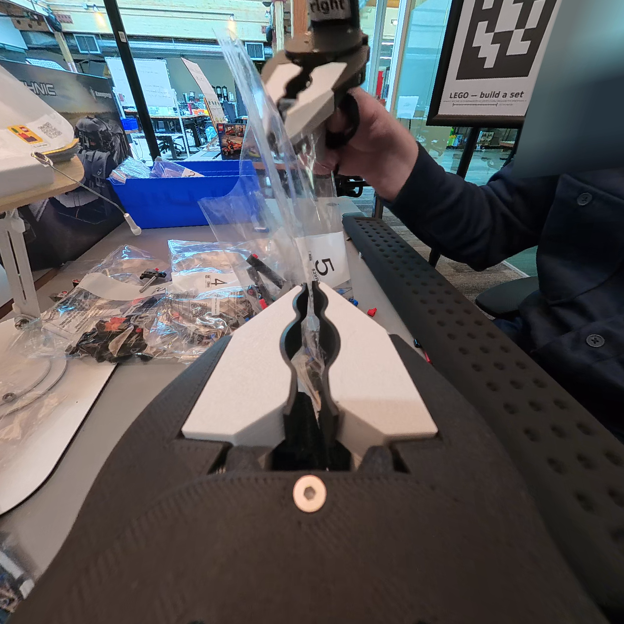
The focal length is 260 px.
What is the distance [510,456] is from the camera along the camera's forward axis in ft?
0.633

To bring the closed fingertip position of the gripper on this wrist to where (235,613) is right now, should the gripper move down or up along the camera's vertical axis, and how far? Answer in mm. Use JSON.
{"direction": "down", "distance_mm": 58}

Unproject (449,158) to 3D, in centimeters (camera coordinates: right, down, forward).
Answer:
(233.6, -261.2, 445.3)

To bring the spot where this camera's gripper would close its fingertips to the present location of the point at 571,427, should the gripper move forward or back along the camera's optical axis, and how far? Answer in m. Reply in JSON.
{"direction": "forward", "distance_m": 0.053}

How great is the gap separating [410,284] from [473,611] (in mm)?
361

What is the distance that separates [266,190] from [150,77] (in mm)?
6041

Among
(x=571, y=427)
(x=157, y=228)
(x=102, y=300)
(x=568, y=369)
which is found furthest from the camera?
(x=157, y=228)

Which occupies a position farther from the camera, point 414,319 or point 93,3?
point 93,3

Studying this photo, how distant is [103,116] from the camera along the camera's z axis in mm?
554

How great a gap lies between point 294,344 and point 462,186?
38.1 cm

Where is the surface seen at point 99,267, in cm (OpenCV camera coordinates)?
(-30.0, -6.2, 36.9)

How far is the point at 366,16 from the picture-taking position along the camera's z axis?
4.587m

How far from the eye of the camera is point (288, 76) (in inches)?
8.68

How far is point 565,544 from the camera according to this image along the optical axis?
155 mm

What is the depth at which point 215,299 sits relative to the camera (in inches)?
11.72

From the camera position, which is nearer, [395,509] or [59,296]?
[395,509]

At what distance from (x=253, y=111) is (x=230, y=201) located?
0.057m

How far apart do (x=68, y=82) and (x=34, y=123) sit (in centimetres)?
37.8

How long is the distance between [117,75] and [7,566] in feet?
20.519

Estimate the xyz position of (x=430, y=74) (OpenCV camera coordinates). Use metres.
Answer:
(1.604, -3.210, 3.545)

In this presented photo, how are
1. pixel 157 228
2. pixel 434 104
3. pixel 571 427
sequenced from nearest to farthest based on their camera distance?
pixel 571 427
pixel 157 228
pixel 434 104

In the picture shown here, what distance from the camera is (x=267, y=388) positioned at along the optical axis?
75 millimetres

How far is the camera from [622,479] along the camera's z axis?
0.176m

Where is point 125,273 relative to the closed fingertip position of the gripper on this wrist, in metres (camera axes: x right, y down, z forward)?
(-0.275, -0.041, 0.234)

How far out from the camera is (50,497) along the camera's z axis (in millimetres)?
178

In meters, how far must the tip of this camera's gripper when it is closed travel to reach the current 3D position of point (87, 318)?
0.306

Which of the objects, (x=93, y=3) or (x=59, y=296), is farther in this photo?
(x=93, y=3)
